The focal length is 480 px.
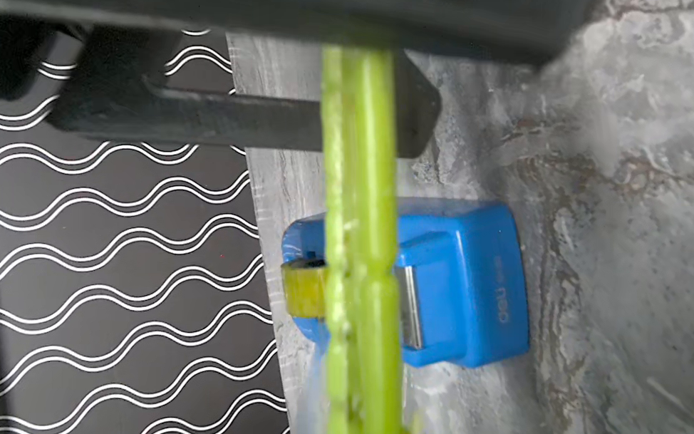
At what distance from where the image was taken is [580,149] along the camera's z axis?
13.2cm

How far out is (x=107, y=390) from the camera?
428mm

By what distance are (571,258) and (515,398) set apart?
64 millimetres

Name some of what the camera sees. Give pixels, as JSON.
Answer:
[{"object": "stems", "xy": [360, 242]}]

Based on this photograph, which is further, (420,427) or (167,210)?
(167,210)

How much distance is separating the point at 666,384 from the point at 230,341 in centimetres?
39.7

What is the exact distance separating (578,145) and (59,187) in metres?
0.416

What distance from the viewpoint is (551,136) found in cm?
14.1

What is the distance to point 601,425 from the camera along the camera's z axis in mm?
144

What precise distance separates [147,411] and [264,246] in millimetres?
168

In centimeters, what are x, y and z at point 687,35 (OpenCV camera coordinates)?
(7.8, -3.9, 10.2)

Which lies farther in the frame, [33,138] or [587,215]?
[33,138]

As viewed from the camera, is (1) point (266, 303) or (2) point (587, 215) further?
(1) point (266, 303)

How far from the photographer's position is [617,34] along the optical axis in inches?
4.60

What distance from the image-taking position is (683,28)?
0.103 m

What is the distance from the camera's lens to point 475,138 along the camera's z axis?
17.1 cm

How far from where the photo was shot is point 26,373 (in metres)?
0.409

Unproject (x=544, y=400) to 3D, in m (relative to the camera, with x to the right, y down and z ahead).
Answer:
(0.070, 0.060, 0.165)
